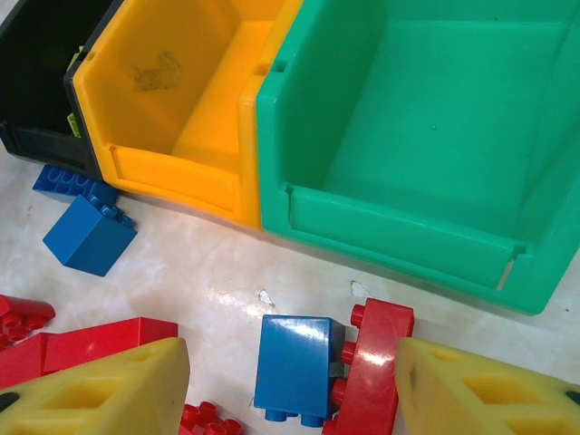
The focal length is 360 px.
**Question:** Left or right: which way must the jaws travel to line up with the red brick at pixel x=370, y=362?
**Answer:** Right

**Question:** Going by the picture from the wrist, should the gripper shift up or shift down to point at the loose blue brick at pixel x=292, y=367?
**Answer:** Down

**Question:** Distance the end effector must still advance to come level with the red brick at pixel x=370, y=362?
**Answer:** Approx. 0.033 m

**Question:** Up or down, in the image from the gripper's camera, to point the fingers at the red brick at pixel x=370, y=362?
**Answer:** Down

